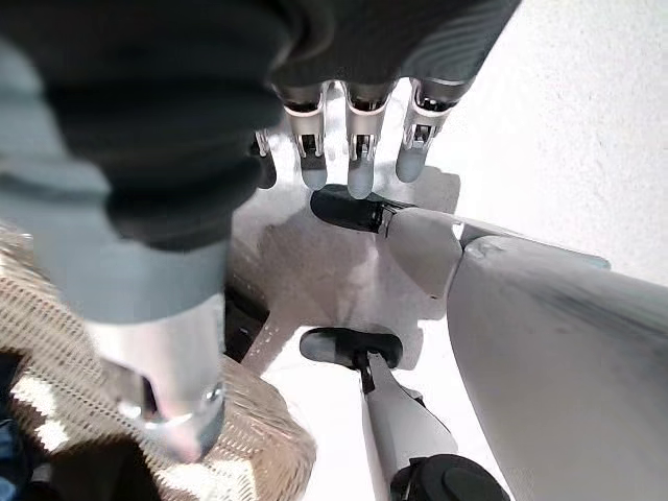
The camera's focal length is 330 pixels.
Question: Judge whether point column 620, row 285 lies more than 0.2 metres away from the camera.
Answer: no

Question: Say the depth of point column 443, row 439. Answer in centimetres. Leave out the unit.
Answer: 35.3

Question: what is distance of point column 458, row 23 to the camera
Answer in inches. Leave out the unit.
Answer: 2.9

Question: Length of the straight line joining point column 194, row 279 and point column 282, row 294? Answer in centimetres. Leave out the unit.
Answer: 52.2

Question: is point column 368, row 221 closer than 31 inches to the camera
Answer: yes

